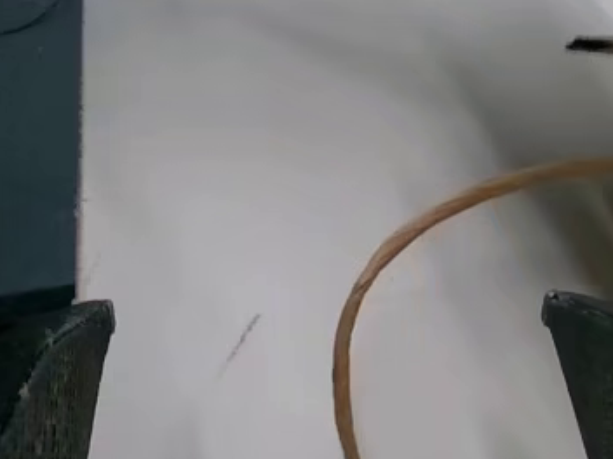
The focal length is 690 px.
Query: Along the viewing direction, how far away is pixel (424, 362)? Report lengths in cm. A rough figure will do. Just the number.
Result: 17
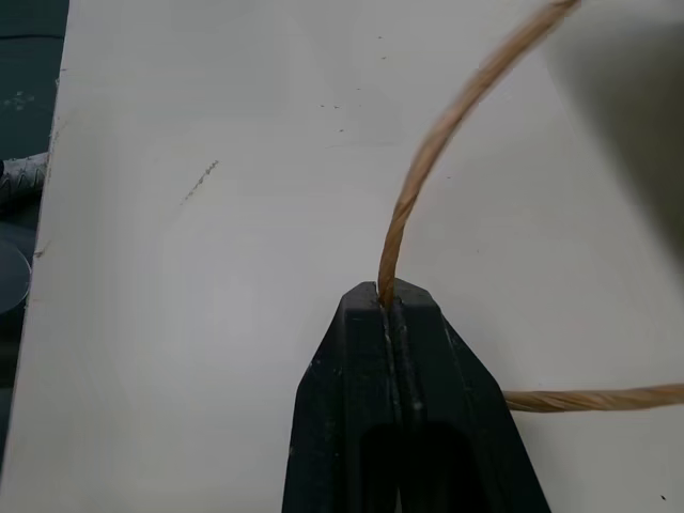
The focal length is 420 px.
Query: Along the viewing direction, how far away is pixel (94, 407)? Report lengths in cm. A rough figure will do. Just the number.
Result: 10
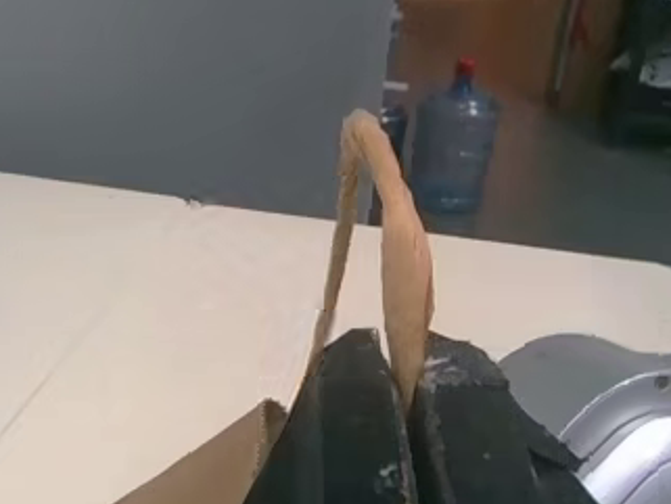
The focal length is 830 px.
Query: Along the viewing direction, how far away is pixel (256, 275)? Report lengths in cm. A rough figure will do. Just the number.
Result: 59
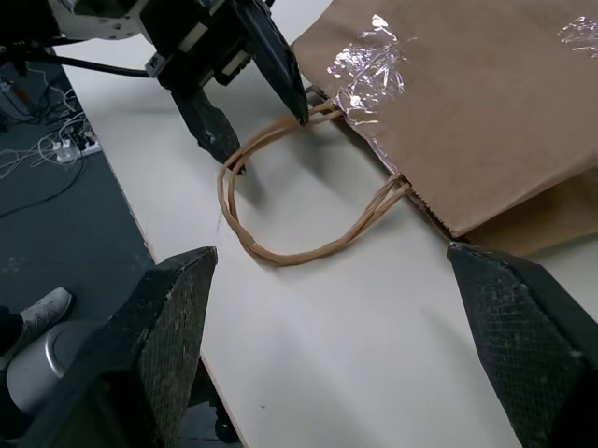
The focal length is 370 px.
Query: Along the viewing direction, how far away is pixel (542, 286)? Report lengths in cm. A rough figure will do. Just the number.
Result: 7
